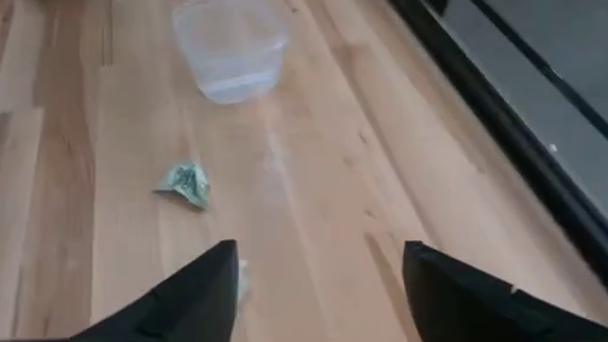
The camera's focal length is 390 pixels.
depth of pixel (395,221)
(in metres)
0.279 m
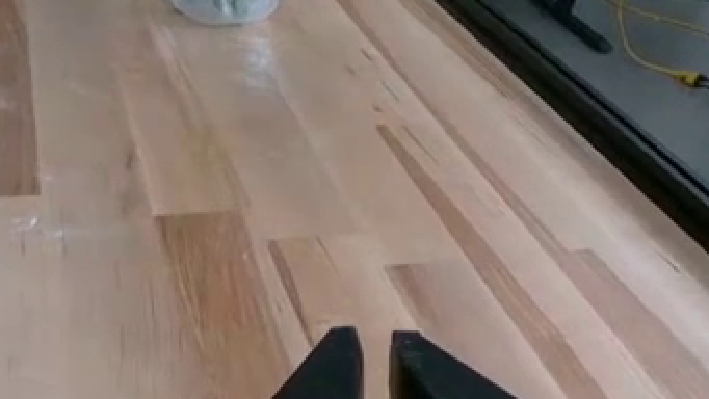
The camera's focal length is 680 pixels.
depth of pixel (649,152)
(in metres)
0.403 m
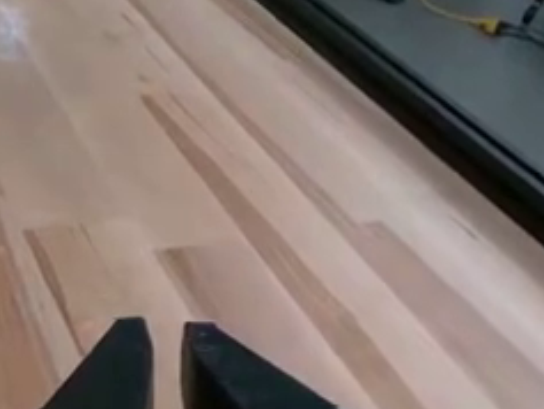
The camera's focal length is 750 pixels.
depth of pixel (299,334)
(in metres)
0.282 m
